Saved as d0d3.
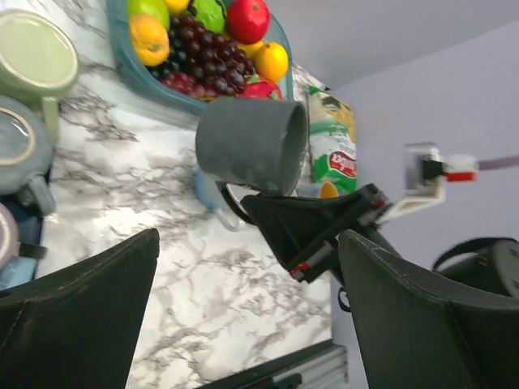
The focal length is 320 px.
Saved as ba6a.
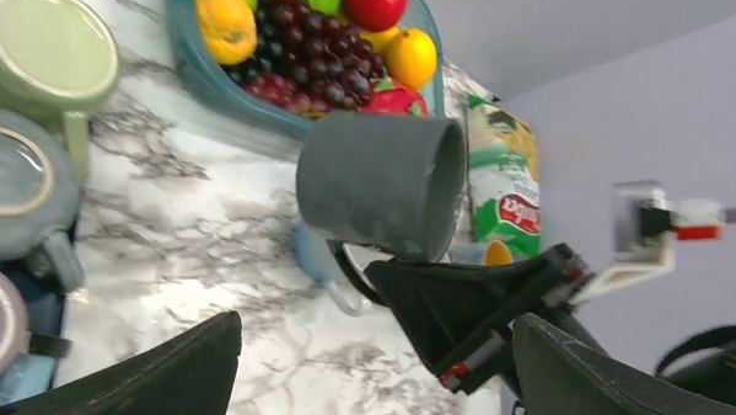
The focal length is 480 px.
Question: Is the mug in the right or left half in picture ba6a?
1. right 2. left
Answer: 2.

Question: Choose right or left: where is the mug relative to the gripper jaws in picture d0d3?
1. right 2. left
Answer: 2.

